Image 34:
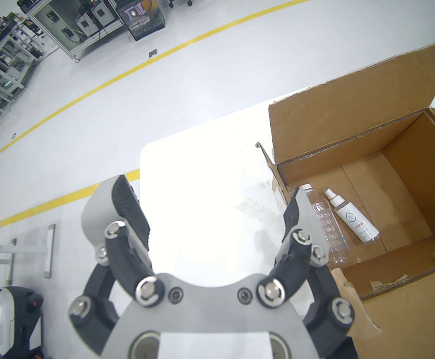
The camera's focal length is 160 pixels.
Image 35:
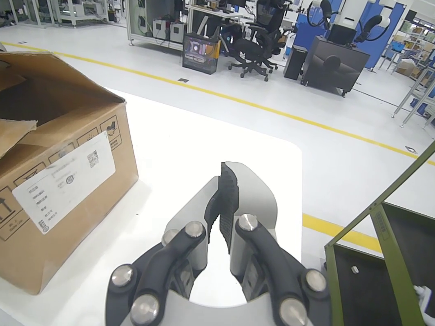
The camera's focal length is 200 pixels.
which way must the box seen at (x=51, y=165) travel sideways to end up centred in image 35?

Right.

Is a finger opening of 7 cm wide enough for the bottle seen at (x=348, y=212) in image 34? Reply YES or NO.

YES.

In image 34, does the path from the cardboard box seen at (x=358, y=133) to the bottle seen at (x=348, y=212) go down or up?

Down.

